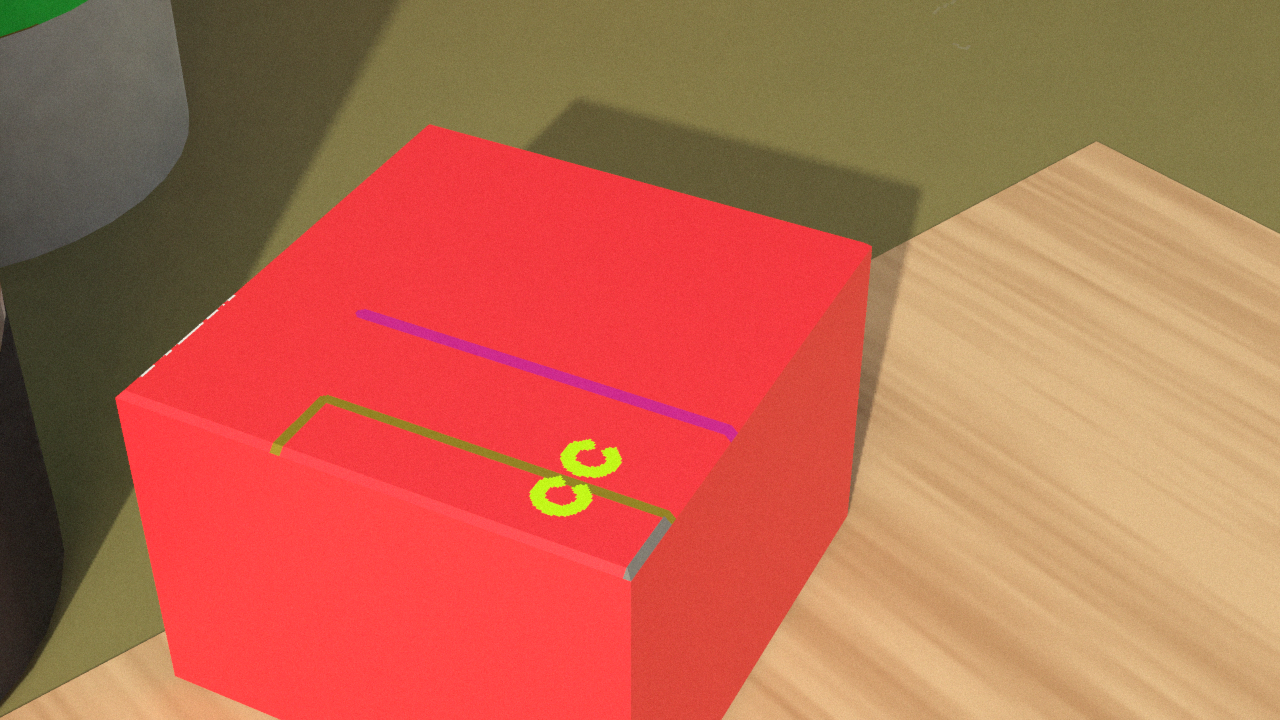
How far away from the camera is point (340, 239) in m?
0.237

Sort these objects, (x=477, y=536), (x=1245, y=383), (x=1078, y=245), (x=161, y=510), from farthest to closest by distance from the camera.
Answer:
1. (x=1078, y=245)
2. (x=1245, y=383)
3. (x=161, y=510)
4. (x=477, y=536)

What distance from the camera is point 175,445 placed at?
213mm

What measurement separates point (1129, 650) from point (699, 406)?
0.074m

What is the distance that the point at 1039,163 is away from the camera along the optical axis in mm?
342

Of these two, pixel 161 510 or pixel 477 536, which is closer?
pixel 477 536

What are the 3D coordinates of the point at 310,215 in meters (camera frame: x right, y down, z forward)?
(-0.057, -0.025, 0.328)

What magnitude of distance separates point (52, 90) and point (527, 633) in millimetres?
150

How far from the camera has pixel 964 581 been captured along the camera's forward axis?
0.256m

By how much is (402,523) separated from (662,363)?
0.117ft

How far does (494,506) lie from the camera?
19.8 centimetres

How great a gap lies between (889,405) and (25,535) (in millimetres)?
124

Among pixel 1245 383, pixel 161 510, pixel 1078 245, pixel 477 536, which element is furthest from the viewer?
pixel 1078 245

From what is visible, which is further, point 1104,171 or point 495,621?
point 1104,171

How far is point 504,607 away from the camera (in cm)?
20.2

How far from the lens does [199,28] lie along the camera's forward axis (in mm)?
382

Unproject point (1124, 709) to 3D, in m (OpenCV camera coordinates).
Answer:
(0.060, 0.043, 0.238)

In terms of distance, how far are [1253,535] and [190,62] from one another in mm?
219

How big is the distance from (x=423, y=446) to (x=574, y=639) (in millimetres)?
26

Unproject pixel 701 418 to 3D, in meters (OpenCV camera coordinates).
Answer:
(0.007, 0.006, 0.209)

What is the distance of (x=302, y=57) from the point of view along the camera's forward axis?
0.372 meters

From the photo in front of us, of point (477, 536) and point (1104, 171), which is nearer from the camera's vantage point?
point (477, 536)

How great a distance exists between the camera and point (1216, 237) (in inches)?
12.61
